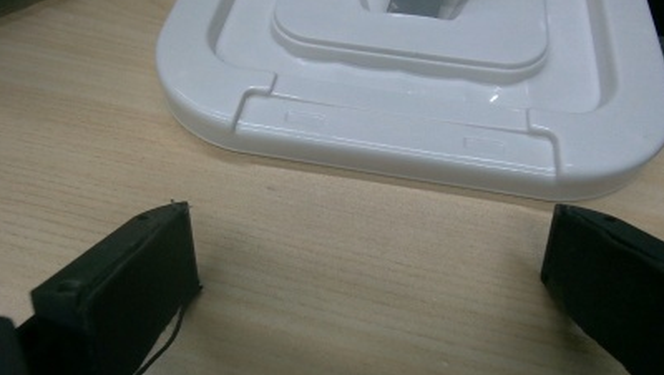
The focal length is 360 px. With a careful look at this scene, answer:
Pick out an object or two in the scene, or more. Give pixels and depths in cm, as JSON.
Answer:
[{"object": "white lid", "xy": [417, 116], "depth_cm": 10.8}]

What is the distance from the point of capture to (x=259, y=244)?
10.1cm

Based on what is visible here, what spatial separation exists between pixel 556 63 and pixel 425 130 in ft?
0.194

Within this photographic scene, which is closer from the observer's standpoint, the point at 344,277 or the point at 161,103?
the point at 344,277

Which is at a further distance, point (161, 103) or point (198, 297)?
point (161, 103)

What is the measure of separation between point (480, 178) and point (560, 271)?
0.034 metres

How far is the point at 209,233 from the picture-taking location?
102 mm

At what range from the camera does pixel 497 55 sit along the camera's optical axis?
0.118 meters

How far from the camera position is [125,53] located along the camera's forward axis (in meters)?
0.137

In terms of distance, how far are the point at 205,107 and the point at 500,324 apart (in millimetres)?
101

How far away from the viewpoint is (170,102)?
0.114 meters

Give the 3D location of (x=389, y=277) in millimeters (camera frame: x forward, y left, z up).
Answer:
(96, -15, -24)

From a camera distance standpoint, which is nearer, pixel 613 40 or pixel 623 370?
pixel 623 370

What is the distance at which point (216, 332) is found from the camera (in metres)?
0.090

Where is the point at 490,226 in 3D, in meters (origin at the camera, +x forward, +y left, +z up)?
(0.102, -0.045, -0.011)

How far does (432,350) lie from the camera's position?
87 mm

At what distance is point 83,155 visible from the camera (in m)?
0.116

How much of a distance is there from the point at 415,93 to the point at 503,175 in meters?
0.038
